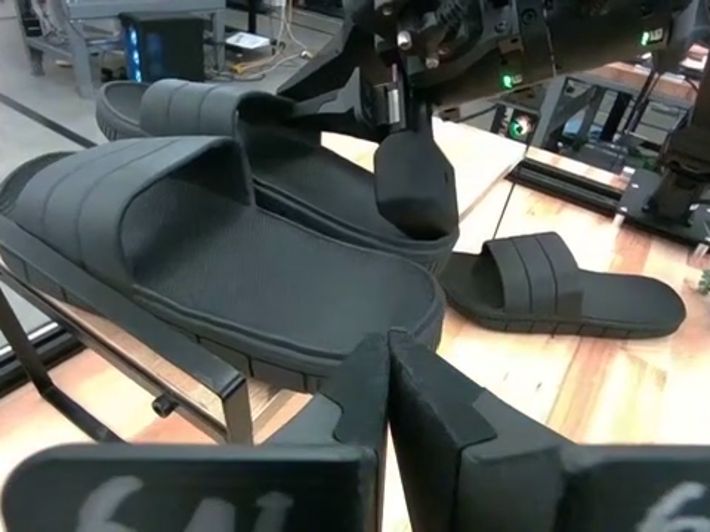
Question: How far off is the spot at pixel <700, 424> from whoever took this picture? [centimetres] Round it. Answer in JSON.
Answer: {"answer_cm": 41}

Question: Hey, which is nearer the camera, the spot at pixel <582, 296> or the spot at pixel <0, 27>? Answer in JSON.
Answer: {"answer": "spot at pixel <582, 296>"}

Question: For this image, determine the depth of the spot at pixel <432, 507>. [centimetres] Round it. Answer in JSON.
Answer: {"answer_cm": 7}

